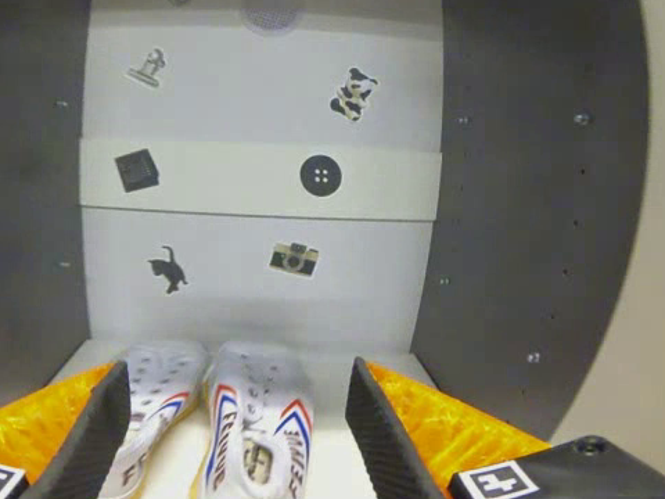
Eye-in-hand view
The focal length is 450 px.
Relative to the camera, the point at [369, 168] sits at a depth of 0.407 meters.
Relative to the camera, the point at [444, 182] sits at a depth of 0.400 meters.
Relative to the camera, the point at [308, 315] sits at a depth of 0.435 meters.
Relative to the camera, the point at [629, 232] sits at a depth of 0.174 meters.
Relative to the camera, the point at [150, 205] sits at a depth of 0.385 meters.
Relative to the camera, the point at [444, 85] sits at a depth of 0.388 meters.
